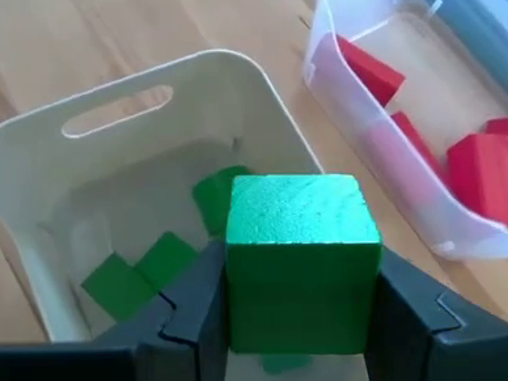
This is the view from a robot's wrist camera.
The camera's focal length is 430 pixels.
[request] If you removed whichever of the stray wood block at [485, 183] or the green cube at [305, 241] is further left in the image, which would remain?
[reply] the stray wood block
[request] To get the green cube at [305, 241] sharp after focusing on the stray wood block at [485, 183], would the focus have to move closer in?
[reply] yes
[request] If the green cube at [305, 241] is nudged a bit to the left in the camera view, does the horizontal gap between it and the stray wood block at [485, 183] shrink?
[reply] no
